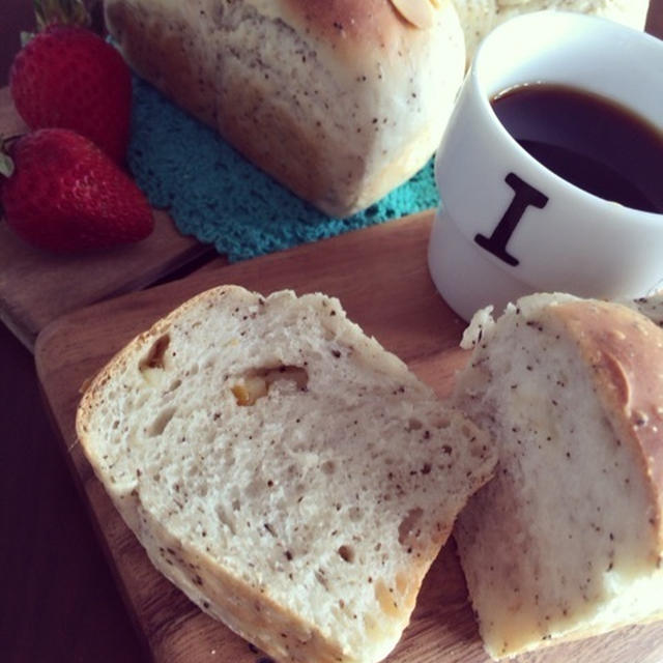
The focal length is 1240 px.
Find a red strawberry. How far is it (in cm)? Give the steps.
Location: (75, 86)
Edge pixels: (25, 46), (128, 132)
Span in pixels = √((128 - 25)² + (132 - 46)²) = 134 px
Physical span ≈ 4.4 cm
Depth = focal length · physical span / span in pixels = 1240 · 4.4 / 134 = 40.7 cm
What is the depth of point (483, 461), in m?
0.346
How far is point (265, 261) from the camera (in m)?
0.401
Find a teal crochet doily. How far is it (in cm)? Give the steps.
Location: (237, 188)
Edge pixels: (128, 153), (433, 206)
Span in pixels = √((433 - 128)² + (206 - 153)²) = 310 px
Physical span ≈ 10.4 cm
Depth = focal length · physical span / span in pixels = 1240 · 10.4 / 310 = 41.6 cm
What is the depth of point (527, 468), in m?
0.340
